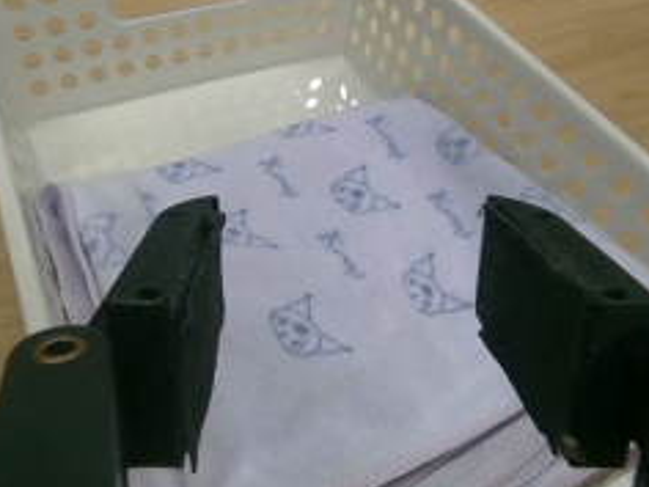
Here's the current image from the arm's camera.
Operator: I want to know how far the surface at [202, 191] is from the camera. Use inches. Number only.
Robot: 9.9
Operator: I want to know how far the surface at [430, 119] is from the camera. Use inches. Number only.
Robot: 11.4
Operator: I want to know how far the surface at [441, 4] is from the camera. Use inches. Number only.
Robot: 11.0
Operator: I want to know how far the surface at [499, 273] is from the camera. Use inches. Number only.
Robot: 3.9
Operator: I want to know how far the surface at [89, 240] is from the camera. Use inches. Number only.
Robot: 8.0
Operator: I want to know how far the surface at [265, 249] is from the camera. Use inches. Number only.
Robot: 9.1
